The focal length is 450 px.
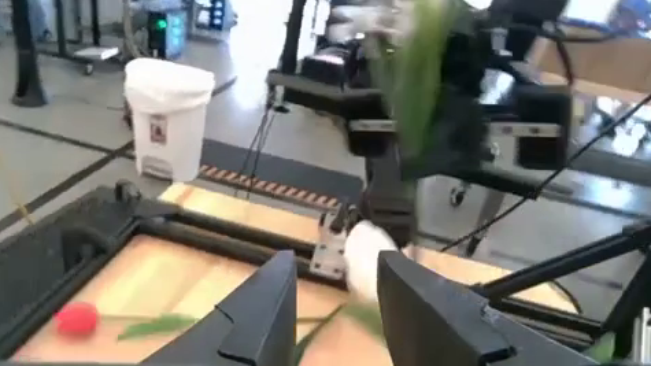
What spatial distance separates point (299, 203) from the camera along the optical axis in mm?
2501

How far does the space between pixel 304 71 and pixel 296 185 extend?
1.560 m

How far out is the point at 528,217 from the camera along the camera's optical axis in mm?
2814

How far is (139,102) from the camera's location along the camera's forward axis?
2.293 meters

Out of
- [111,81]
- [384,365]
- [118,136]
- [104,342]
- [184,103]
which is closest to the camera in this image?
[104,342]

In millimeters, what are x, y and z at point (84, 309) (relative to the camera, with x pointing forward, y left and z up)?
(496, 284, -148)

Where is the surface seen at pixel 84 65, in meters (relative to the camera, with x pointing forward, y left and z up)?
(4.009, 2.240, 1.094)

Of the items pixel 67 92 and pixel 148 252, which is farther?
pixel 67 92

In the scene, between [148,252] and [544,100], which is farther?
[148,252]

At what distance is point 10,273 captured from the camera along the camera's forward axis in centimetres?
91.1

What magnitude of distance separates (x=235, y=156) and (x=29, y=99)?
1.631 m

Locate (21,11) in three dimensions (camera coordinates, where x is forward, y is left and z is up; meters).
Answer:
(2.913, 2.070, 1.166)

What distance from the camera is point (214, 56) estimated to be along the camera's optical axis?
16.270 feet

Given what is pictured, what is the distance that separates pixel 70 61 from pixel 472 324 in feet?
15.475

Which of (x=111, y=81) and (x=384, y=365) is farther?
(x=111, y=81)

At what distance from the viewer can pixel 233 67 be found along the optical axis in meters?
4.733

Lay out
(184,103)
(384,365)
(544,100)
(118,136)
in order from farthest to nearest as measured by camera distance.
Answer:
(118,136) → (184,103) → (384,365) → (544,100)

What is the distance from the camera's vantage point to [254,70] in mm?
4770

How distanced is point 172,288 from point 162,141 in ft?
6.279

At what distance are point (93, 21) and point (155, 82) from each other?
2.557 m

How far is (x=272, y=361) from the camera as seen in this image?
71 mm

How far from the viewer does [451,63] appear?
0.356 m

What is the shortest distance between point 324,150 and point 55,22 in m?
2.641
